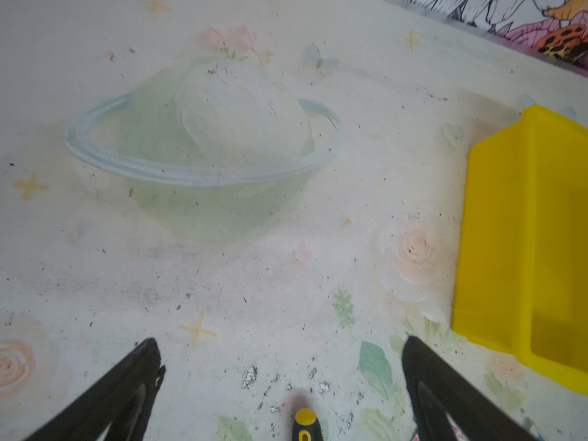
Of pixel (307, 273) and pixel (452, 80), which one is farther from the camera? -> pixel (452, 80)
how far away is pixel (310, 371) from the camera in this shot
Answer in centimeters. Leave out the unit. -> 23.3
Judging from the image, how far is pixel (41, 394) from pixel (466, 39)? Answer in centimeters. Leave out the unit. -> 63.3
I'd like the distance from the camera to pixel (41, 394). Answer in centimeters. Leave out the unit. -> 18.2
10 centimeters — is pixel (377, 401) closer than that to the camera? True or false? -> false
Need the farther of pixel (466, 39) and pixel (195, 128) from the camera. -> pixel (466, 39)
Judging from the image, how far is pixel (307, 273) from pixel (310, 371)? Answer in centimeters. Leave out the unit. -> 8.2
